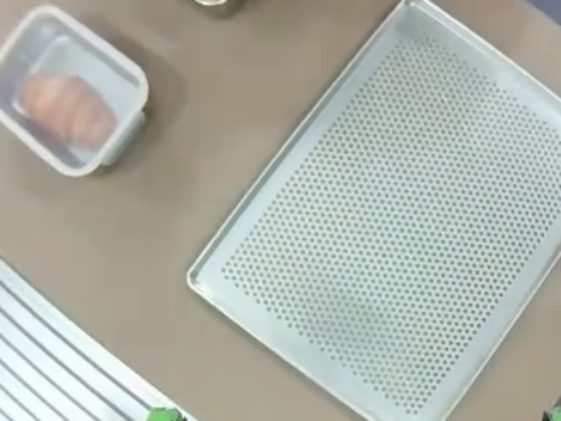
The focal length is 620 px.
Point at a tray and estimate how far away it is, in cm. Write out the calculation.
Position in the image: (411, 213)
Edges: (298, 370), (523, 68)
Size in the image = sqrt((523 - 298)**2 + (370 - 68)**2) = 377 px
Actual size ~ 41.2 cm
Distance from the camera = focal length * actual size / size in the image = 620 * 41.2 / 377 = 67.8 cm
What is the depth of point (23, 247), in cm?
62.8
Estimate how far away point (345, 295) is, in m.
0.640
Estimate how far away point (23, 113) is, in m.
0.628
